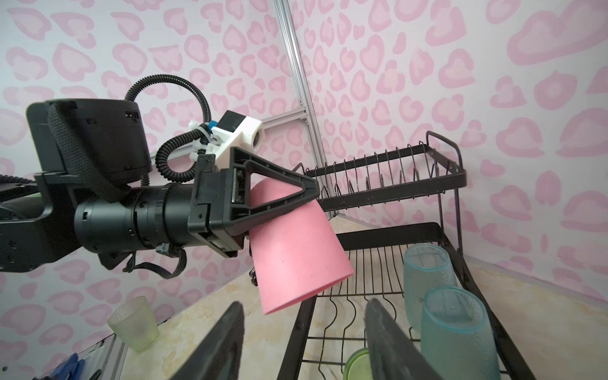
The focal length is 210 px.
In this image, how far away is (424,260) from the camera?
30.6 centimetres

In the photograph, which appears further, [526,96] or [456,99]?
[456,99]

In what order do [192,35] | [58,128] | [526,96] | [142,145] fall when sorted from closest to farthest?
[58,128], [142,145], [526,96], [192,35]

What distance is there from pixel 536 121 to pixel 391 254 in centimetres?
34.6

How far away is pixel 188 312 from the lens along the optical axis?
58.1 cm

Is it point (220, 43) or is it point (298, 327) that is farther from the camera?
point (220, 43)

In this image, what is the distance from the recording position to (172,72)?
23.25 inches

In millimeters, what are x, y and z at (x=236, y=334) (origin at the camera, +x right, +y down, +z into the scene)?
(-26, 54, 85)

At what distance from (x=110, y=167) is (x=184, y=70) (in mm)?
564

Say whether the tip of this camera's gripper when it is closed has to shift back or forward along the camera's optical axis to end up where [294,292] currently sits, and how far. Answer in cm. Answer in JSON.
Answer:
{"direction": "forward", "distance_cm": 5.4}

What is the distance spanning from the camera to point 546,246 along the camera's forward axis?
369 mm

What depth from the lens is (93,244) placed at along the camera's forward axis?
0.178 metres

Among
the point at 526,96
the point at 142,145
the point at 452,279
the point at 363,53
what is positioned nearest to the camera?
the point at 142,145

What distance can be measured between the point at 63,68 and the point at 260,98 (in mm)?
469

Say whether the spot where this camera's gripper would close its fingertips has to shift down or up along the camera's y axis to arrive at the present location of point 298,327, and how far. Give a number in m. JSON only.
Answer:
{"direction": "down", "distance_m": 0.166}

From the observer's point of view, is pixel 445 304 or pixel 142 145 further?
pixel 445 304

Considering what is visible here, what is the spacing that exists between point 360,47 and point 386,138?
22.5cm

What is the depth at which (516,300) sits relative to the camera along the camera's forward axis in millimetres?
357

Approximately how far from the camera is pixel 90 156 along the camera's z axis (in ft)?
0.523

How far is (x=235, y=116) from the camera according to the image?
0.790 ft

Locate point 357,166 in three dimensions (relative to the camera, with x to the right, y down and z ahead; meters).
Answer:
(0.127, -0.054, 0.492)

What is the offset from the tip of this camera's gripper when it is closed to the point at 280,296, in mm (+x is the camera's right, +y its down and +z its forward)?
(-15, 20, 57)

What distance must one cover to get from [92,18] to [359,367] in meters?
0.837

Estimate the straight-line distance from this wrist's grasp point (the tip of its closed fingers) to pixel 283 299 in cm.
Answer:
6.1

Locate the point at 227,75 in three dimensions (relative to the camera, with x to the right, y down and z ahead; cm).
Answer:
(-23.3, -33.4, 65.8)

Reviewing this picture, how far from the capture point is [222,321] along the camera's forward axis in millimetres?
79

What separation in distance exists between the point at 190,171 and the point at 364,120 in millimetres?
516
